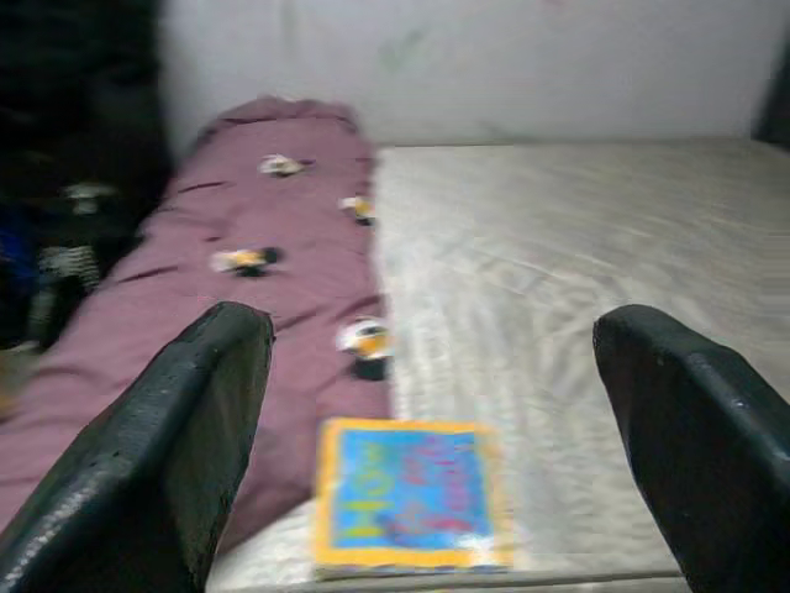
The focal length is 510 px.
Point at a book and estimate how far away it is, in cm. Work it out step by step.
Location: (414, 496)
Endpoints: (318, 492), (503, 494)
Size in pixels = √((503 - 318)² + (494 - 492)²) = 185 px
Real size ≈ 18.4 cm
Depth = focal length × real size / size in pixels = 510 × 18.4 / 185 = 50.7 cm
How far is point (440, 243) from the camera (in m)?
0.971
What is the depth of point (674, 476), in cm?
7.6
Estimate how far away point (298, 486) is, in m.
0.501
